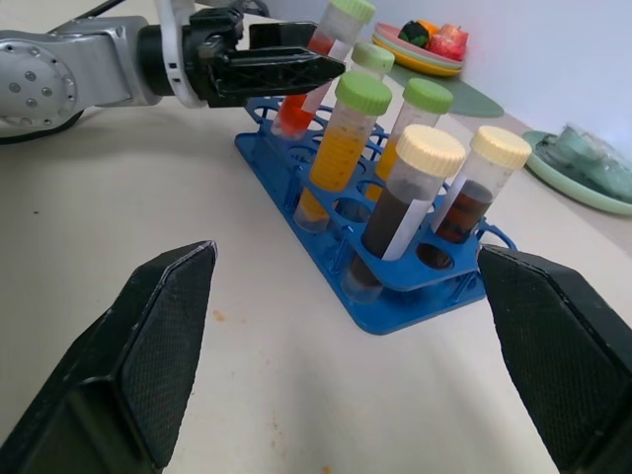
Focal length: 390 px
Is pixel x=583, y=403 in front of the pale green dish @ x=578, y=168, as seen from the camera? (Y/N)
Y
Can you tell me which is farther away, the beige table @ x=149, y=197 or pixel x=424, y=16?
Pixel x=424, y=16.
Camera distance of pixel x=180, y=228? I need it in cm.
The depth is 27cm.
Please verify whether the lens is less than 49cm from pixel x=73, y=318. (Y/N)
Y
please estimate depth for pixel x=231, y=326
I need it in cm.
22cm or so.
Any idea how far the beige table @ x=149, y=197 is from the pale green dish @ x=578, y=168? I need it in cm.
About 52cm.
